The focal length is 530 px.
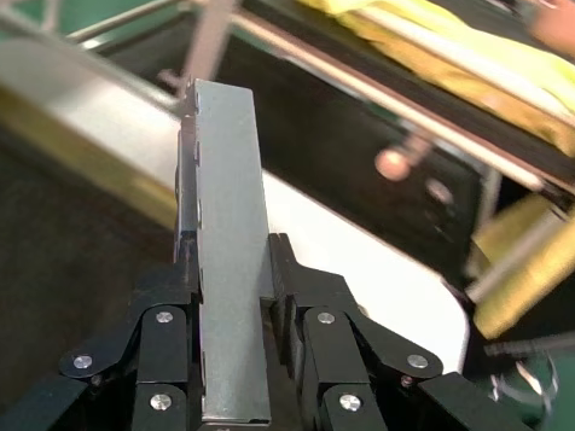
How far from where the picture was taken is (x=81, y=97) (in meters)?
0.557

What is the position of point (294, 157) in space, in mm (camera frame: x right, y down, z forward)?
(10, -139, 1304)

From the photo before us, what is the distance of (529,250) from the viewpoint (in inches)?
41.31

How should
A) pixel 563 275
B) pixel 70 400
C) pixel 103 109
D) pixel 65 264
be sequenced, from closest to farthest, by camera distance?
pixel 70 400 → pixel 65 264 → pixel 103 109 → pixel 563 275

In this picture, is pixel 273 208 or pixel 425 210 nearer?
pixel 273 208

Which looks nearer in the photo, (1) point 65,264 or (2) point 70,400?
(2) point 70,400

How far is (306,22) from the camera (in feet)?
3.100

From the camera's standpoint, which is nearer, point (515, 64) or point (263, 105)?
point (515, 64)

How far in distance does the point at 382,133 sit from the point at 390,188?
0.236 m

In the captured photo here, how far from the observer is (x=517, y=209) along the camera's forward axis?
1134mm

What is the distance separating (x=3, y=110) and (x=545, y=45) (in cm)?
105.3

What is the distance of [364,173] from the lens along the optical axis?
1.397 meters

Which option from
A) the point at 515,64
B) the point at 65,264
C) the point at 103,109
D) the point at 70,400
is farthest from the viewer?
the point at 515,64

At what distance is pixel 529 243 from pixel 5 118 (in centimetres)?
92.3

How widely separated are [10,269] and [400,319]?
1.164 ft

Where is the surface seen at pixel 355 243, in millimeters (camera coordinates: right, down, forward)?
(68, 30, 561)

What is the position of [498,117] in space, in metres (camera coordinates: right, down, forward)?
(0.343, -0.161, 0.950)

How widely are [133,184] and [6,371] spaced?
0.725ft

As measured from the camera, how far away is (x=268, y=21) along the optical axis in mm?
951

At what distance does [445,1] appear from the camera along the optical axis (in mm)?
1267

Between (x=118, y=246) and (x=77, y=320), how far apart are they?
0.279ft

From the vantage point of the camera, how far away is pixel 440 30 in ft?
3.103

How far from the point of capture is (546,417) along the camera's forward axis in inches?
74.90
